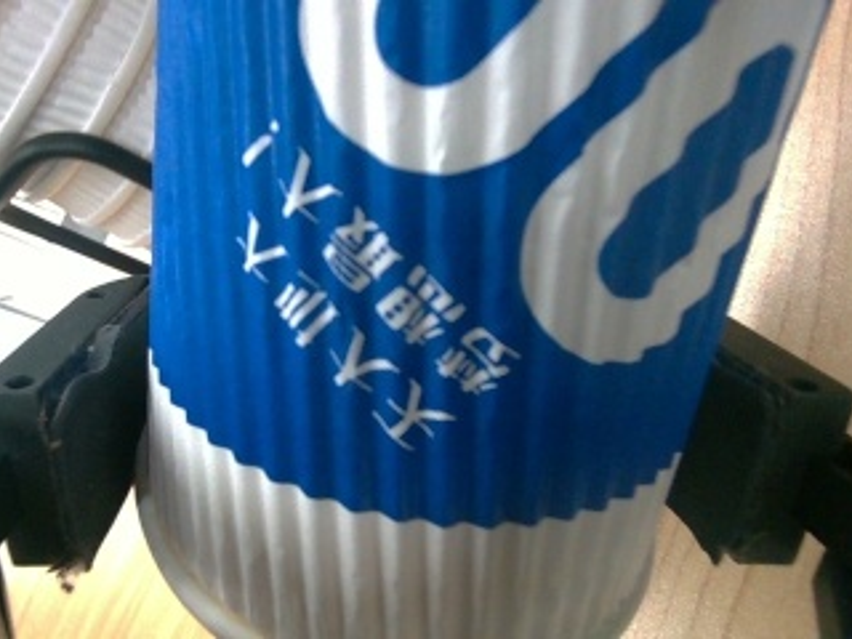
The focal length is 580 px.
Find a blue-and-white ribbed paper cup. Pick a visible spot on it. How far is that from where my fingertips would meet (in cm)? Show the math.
Where the fingertips would meet: pixel (371, 294), depth ≈ 10.8 cm
Blue-and-white ribbed paper cup: pixel (461, 177), depth ≈ 4.7 cm
Forward = object depth - fingertip depth = 4.7 - 10.8 = -6.1 cm
Right of the fingertips ≈ 0.5 cm
Down from the fingertips ≈ -0.7 cm
Distance = √(forward² + right² + down²) = √((-6.1)² + 0.5² + (-0.7)²) = 6.2 cm
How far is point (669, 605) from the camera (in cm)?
12.1
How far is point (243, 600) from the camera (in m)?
0.068
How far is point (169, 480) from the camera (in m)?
0.071
